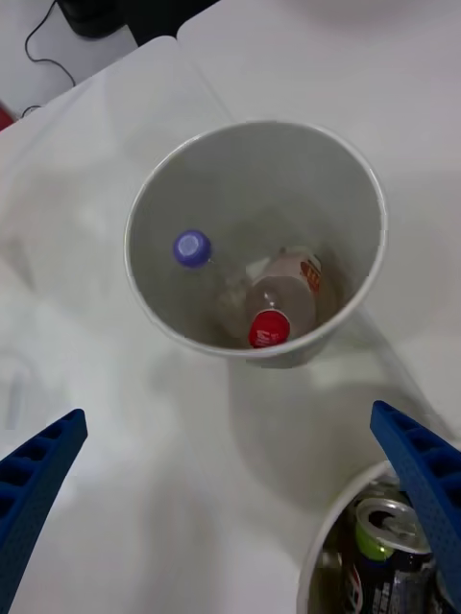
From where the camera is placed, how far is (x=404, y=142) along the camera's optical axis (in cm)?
53.8

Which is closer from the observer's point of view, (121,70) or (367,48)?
(367,48)

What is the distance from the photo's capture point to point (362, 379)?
45.7 centimetres

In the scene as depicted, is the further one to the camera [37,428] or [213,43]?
[213,43]

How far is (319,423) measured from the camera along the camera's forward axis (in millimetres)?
454

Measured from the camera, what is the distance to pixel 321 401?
0.461 m

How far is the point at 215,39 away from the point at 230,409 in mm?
664

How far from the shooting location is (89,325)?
0.562 meters

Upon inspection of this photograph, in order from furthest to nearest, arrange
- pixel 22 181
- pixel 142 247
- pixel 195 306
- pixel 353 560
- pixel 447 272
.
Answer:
pixel 22 181 → pixel 447 272 → pixel 195 306 → pixel 142 247 → pixel 353 560

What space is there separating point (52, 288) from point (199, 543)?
424 millimetres

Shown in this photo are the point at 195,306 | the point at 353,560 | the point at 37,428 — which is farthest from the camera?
the point at 37,428

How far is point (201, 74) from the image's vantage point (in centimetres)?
67.2

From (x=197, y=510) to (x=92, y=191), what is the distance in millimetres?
522

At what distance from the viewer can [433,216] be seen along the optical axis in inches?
19.50

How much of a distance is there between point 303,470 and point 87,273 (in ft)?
1.382

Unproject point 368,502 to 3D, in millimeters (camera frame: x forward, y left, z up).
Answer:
(266, -101, -137)

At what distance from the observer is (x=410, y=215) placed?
1.652 feet

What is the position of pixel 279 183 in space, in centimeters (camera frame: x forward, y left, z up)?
(37.8, -5.4, 12.7)

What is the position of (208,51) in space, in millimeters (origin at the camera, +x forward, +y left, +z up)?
(686, 32, 476)

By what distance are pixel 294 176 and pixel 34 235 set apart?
0.480 m

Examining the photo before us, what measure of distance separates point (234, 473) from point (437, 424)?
0.241 metres

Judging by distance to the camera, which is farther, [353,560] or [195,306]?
[195,306]

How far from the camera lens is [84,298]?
578mm
